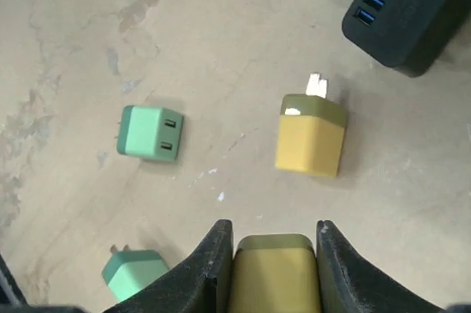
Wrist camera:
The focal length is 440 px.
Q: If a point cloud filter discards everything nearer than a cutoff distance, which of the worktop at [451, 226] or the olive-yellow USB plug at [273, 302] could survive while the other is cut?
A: The worktop.
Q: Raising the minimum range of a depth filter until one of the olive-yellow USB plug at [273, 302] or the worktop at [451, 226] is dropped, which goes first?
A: The olive-yellow USB plug.
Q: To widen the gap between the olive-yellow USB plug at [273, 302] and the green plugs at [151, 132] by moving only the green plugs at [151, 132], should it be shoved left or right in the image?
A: Left.
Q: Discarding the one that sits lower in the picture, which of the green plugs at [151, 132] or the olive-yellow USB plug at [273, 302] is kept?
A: The green plugs.
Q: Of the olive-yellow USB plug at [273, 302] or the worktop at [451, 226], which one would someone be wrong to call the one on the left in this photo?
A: The worktop.
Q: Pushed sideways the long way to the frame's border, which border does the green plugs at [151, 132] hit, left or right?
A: Right.
